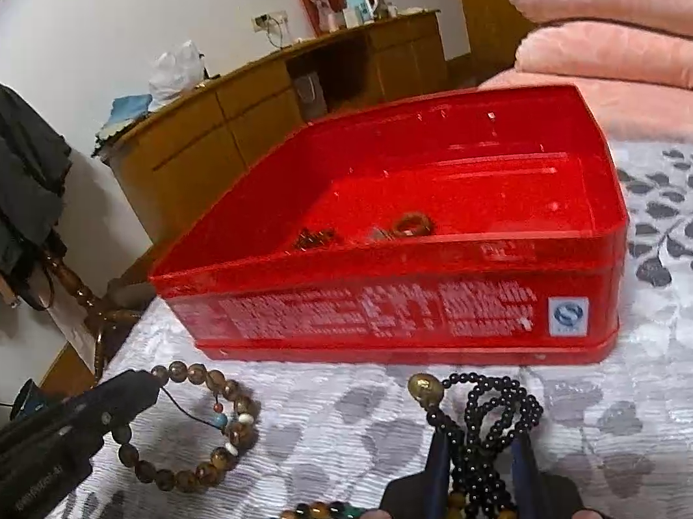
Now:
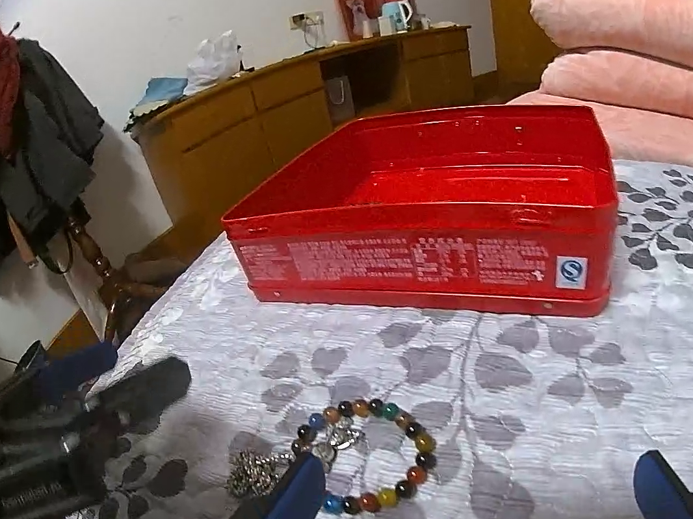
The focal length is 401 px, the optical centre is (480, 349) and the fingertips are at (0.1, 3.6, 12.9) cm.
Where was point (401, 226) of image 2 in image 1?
[342, 275]
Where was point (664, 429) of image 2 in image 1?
[692, 518]
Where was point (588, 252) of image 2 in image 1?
[588, 290]
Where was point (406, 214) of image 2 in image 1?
[345, 261]
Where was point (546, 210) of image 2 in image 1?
[527, 244]
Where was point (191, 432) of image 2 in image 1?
out of view
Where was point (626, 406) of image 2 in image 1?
[646, 492]
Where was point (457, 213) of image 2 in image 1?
[413, 255]
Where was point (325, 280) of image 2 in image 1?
[269, 338]
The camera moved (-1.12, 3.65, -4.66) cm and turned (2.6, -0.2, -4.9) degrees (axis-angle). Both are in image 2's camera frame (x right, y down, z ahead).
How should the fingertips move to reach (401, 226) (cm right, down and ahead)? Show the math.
Match in image 1: (342, 275)
Lens distortion: small
Corrected for the turn = (342, 275) rotated by (-2.6, 0.2, 4.9) degrees = (351, 282)
Shift in y = 282 - 226 = 56 px
Pixels from centre = 282 - 349 = -67 px
Depth = (focal length × move down - pixels from centre × move ahead) / shift = (401 × 3.65 - (-67) × (-4.66)) / 56 = (1463.65 - 312.22) / 56 = 1151.43 / 56 = 20.6 cm
Right of the camera ≈ -4.3 cm
Down from the camera ≈ -6.6 cm
From the fingertips = (right, down, depth) - fingertips = (-4.3, -6.6, 20.6) - (0.1, 3.6, 12.9) = (-4.4, -10.2, 7.7) cm
Would closing now pinch that exact spot? no
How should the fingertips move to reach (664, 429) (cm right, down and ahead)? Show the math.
Match in image 1: (692, 518)
Lens distortion: too large to triangulate
Depth ≈ 16.4 cm
Right of the camera ≈ 8.2 cm
Down from the camera ≈ 3.6 cm
From the fingertips = (right, down, depth) - fingertips = (8.2, 3.6, 16.4) - (0.1, 3.6, 12.9) = (8.1, 0.0, 3.5) cm
Would closing now pinch that exact spot? no
